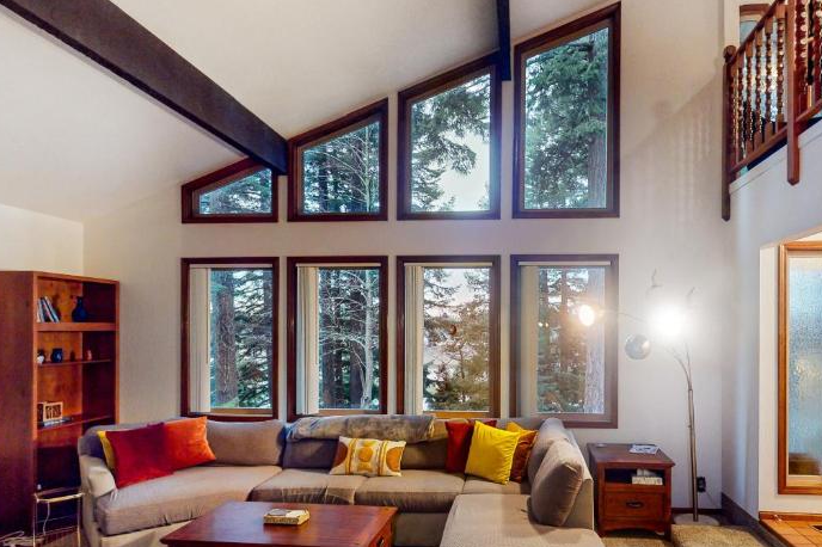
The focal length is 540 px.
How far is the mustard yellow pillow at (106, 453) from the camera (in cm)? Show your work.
Endpoints: (105, 429), (112, 471)
Physical size ≈ 29.6 cm
Apparent size = √((112 − 105)² + (471 − 429)²) = 43 px
Distance = focal length × physical size ÷ apparent size = 540 × 29.6 ÷ 43 = 371.7 cm
